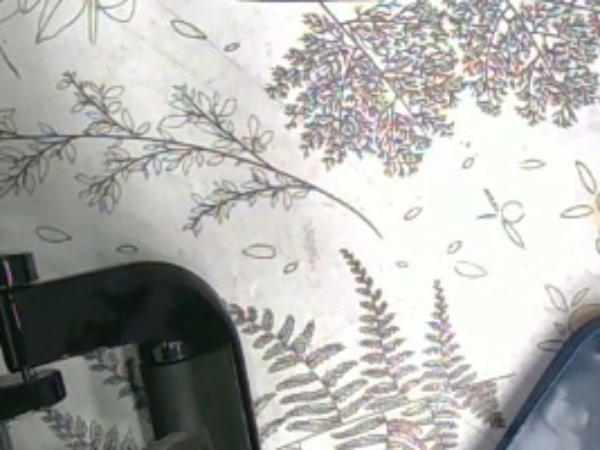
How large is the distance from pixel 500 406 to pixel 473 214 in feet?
0.190

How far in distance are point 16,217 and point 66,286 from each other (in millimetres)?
41

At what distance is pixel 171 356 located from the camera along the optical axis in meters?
0.247

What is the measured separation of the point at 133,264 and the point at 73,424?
0.053 metres

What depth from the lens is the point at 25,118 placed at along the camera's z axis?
0.263 meters

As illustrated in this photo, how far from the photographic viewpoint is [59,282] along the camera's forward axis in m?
0.229

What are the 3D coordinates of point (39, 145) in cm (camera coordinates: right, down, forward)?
(-6.3, -1.9, 26.4)

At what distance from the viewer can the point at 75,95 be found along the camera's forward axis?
26.4cm

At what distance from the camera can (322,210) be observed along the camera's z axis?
273 mm

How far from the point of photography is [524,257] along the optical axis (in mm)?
280

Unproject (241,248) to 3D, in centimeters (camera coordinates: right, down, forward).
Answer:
(-1.4, 0.7, 27.1)

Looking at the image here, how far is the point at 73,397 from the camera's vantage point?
0.268 metres

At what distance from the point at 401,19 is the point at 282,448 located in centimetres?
12.4

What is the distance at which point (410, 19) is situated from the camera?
273 millimetres

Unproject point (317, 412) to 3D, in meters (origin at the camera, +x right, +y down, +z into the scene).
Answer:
(0.005, 0.053, 0.276)

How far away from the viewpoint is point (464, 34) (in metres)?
0.275
